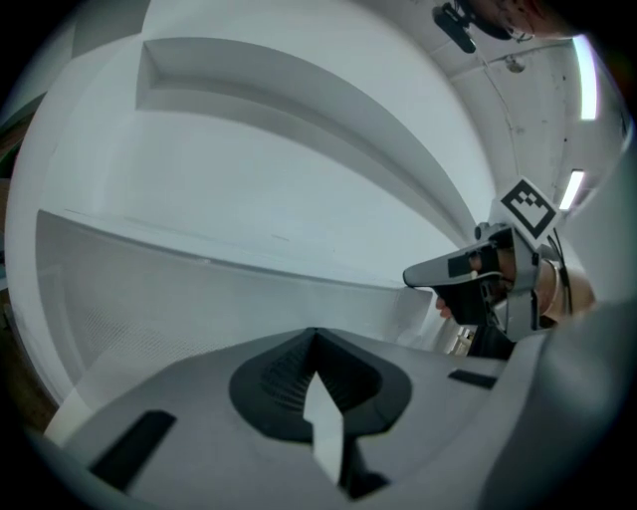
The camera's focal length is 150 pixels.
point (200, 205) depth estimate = 0.308 meters.
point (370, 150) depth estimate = 0.489 meters.
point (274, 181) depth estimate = 0.376 meters.
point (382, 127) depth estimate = 0.383 meters.
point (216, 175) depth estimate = 0.313 meters.
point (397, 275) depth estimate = 0.631 meters.
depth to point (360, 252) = 0.524 meters.
